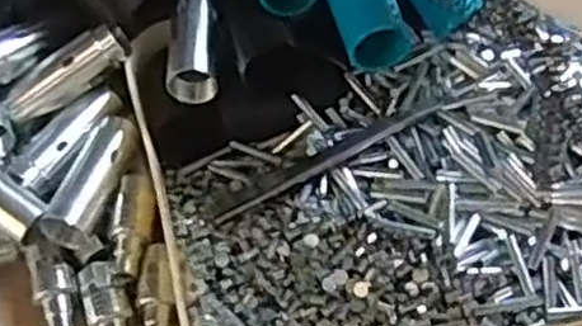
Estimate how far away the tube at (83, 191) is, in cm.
42.7
